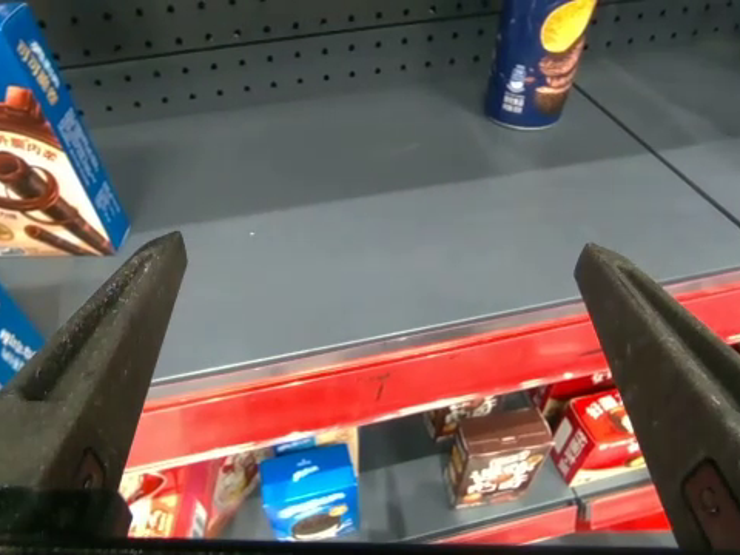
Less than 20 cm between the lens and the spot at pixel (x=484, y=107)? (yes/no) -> no
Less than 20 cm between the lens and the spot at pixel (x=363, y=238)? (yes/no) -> no
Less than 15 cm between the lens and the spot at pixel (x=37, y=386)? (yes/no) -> yes
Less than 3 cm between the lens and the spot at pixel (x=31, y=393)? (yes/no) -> no
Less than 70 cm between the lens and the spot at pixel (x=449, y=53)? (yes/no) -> yes
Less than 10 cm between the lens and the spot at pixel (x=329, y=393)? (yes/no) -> no
